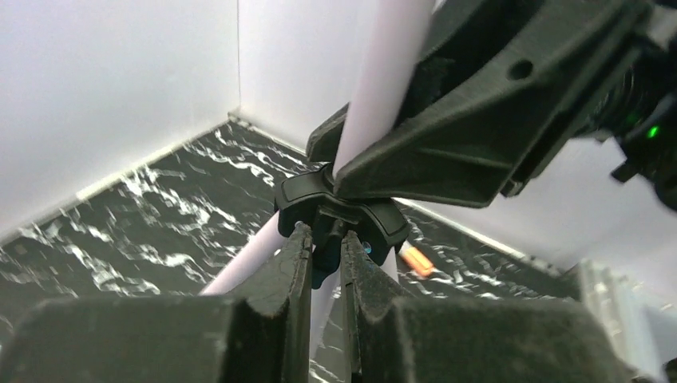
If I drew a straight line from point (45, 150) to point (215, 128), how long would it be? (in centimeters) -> Roughly 29.1 cm.
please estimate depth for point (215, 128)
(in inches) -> Maybe 26.7 in.
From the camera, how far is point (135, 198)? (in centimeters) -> Around 50.2 cm.
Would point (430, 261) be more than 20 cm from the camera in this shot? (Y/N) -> Y
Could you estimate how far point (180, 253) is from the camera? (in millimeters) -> Looks like 447 mm.
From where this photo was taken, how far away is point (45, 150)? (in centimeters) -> Around 43.3 cm.
